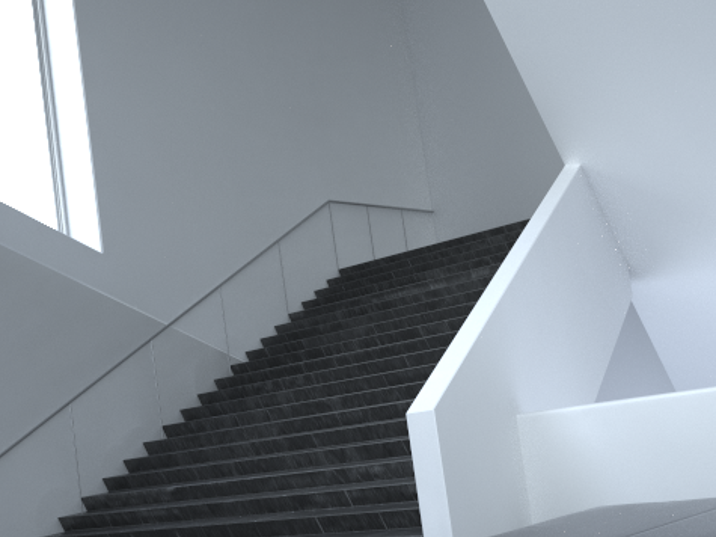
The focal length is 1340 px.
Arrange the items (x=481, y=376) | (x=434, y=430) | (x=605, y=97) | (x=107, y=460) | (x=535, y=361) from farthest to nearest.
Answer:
(x=107, y=460)
(x=605, y=97)
(x=535, y=361)
(x=481, y=376)
(x=434, y=430)

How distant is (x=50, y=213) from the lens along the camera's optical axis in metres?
17.2

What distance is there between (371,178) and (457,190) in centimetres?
191

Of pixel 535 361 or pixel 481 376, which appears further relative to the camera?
pixel 535 361

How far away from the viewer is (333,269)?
833 inches

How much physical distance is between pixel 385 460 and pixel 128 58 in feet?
25.9

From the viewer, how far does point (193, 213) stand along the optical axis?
18510mm

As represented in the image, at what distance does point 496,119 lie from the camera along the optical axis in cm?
2300

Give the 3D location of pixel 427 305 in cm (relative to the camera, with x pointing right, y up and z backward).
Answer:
(87, -46, -1675)

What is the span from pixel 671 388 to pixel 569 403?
26.5ft

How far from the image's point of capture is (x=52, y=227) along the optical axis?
1715 cm

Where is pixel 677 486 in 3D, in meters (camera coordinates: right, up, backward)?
(2.45, -1.68, -10.11)

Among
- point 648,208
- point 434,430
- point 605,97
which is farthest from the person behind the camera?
point 648,208

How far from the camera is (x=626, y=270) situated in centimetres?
1631

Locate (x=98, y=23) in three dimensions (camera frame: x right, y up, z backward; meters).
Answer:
(-3.30, 3.15, -17.57)

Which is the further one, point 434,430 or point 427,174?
point 427,174

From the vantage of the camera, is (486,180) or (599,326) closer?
(599,326)

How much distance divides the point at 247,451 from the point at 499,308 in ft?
14.6

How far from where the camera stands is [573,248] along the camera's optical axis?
46.3ft

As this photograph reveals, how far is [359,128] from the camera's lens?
22.6 m

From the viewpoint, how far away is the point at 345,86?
884 inches

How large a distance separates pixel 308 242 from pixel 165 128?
10.9 feet

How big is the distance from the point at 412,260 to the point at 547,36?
6.65 metres
